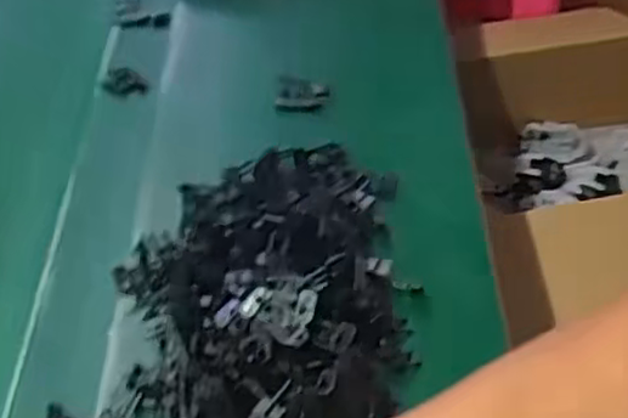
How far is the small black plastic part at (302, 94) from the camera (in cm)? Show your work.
Endpoints: (275, 96), (330, 96)
Physical size ≈ 4.5 cm
Size in the image = 330 - 275 = 55 px
Focal length ≈ 830 px
Distance from the camera = focal length · physical size / size in the image = 830 · 4.5 / 55 = 67.9 cm
